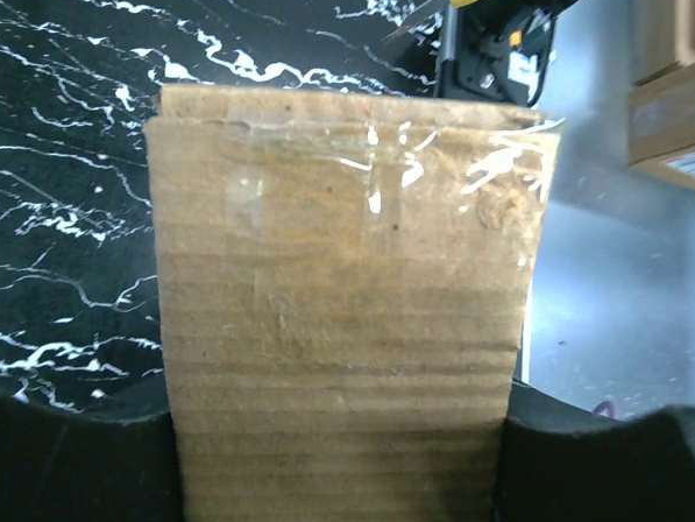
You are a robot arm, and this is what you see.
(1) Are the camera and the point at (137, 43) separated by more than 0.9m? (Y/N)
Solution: N
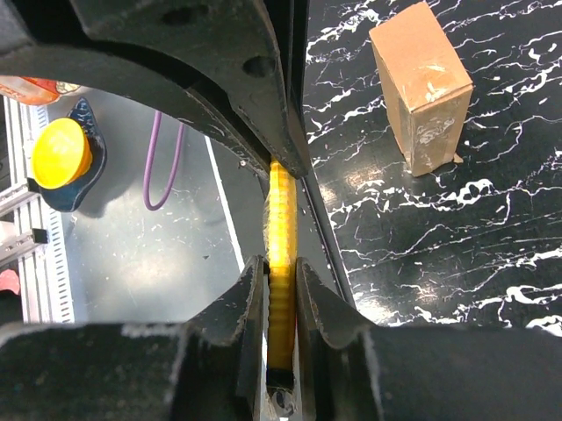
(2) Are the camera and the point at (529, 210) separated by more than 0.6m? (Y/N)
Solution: N
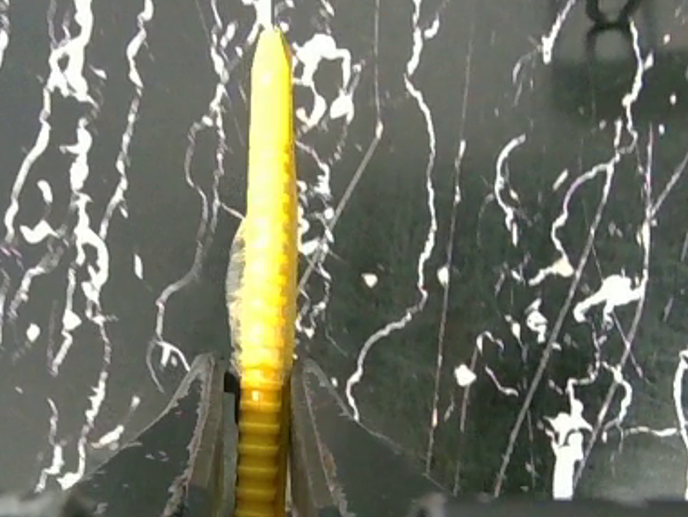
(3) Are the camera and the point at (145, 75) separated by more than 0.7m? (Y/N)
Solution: N
